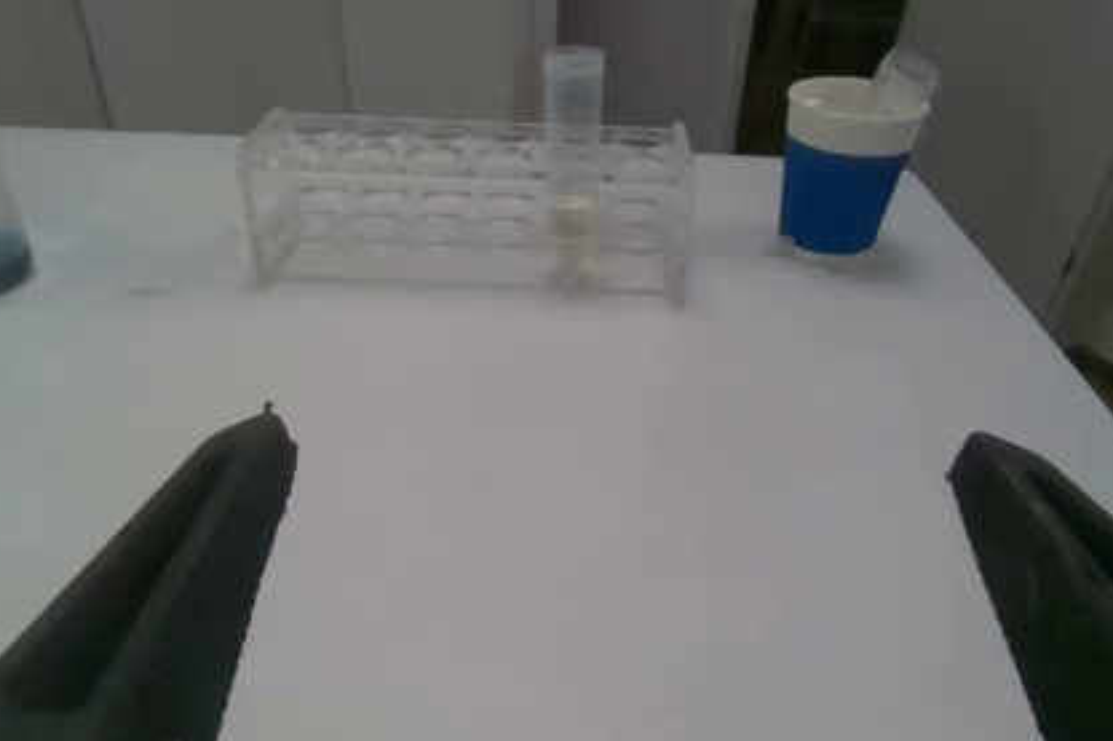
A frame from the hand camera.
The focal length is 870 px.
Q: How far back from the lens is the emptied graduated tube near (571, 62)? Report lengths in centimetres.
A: ~42.4 cm
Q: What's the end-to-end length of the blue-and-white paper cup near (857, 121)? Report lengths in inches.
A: ~3.9 in
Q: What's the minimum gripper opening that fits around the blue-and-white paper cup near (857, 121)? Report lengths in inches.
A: ~2.5 in
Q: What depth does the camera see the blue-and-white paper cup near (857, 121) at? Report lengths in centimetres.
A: ~46.3 cm
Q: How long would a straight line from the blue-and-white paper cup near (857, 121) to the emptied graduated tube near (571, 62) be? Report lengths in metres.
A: ~0.160 m
